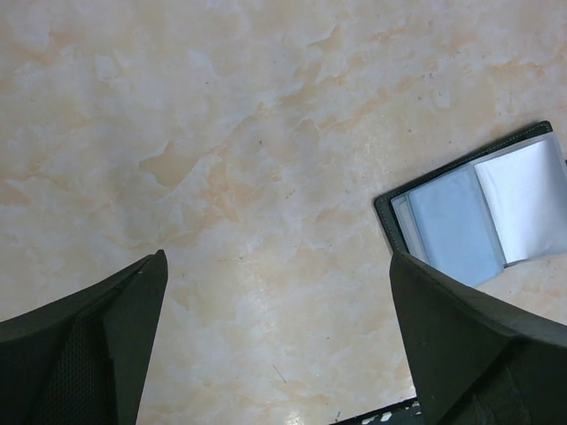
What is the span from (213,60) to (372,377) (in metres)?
0.28

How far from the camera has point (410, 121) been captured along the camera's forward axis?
300mm

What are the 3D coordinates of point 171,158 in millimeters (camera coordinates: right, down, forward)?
(-82, -39, 277)

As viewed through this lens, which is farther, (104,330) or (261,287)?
(261,287)

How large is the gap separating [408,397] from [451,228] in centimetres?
15.4

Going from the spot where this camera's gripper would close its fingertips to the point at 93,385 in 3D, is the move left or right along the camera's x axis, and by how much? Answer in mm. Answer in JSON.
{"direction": "left", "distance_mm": 43}

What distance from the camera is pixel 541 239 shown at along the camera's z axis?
306 mm

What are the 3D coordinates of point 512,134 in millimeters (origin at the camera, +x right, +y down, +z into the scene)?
(187, -64, 314)

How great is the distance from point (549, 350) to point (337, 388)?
290mm

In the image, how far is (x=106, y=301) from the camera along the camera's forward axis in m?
0.10

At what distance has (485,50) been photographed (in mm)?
301

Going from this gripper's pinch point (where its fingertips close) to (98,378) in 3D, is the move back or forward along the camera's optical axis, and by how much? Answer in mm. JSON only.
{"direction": "back", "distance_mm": 56}

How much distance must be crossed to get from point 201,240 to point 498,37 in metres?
0.28

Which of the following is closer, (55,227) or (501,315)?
(501,315)

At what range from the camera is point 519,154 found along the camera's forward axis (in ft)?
0.98

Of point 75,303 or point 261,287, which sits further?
point 261,287

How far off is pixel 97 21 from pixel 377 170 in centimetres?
22.8

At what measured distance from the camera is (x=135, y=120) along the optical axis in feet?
0.89

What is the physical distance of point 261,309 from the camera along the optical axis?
0.994ft

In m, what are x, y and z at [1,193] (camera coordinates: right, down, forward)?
(-0.198, -0.013, 0.263)

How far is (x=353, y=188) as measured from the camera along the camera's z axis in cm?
30.0

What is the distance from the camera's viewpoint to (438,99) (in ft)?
0.99

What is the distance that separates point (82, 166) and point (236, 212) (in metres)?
0.11

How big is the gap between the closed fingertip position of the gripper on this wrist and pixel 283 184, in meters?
0.15

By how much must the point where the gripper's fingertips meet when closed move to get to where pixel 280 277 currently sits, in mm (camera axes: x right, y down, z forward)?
(0, 32, 153)
